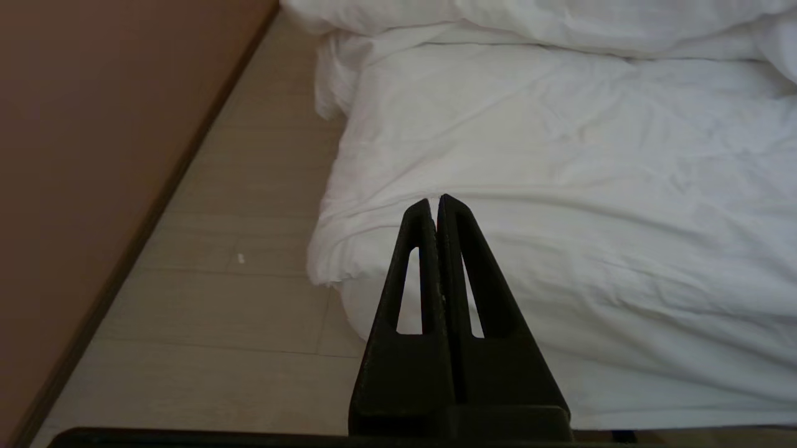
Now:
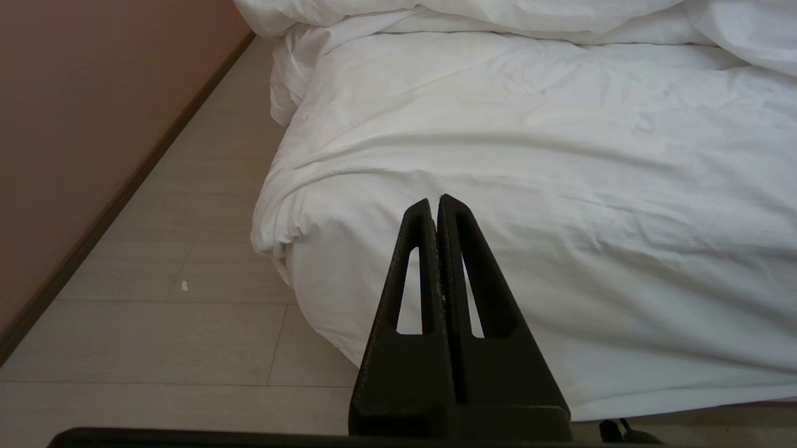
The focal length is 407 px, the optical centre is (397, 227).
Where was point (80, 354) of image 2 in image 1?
[158, 318]
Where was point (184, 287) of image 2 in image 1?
[241, 260]
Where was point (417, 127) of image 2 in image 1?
[455, 180]
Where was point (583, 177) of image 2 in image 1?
[608, 239]
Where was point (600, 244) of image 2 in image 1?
[619, 301]
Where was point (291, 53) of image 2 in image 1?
[335, 57]
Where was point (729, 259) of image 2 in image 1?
[742, 320]
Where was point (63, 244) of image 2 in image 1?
[135, 217]
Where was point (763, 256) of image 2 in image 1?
[777, 319]
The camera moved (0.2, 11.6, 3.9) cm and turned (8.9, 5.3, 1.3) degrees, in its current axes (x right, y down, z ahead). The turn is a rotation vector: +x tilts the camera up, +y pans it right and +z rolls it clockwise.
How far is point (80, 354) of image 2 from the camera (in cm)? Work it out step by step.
Same point in image 1: (158, 318)
Lens distortion: small
Without the rotation = (158, 318) rotated by (-8.9, -5.3, -1.3) degrees = (93, 402)
Disparity in y = 402 - 354 = 48 px
Pixels from centre = 402 - 227 = 175 px
Depth = (focal length * move down - pixels from centre * move ahead) / disparity = (407 * 11.6 - 175 * 3.9) / 48 = (4721.2 - 682.5) / 48 = 4038.7 / 48 = 84.1 cm
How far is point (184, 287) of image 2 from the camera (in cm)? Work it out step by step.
Same point in image 1: (241, 260)
Lens distortion: small
Without the rotation = (241, 260) rotated by (-8.9, -5.3, -1.3) degrees = (193, 332)
Disparity in y = 332 - 287 = 45 px
Pixels from centre = 332 - 227 = 105 px
Depth = (focal length * move down - pixels from centre * move ahead) / disparity = (407 * 11.6 - 105 * 3.9) / 45 = (4721.2 - 409.5) / 45 = 4311.7 / 45 = 95.8 cm
